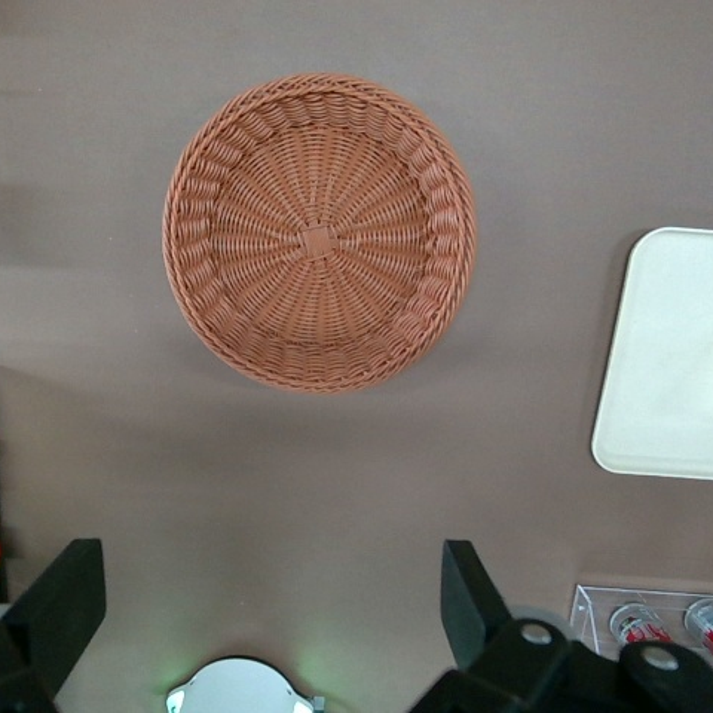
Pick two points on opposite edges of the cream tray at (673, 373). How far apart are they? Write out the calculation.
Physical size ≈ 26.7 cm
Edges: (690, 476), (707, 230)
Size in the image = √((707 − 690)² + (476 − 230)²) = 247 px
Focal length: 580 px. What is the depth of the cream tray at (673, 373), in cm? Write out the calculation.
Depth = focal length × physical size ÷ size in the image = 580 × 26.7 ÷ 247 = 62.7 cm
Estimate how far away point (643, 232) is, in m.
0.57
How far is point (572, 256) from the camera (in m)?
0.58
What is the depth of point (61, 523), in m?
0.69
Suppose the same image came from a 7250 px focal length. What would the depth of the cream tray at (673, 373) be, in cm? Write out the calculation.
Depth = focal length × physical size ÷ size in the image = 7250 × 26.7 ÷ 247 = 783.7 cm
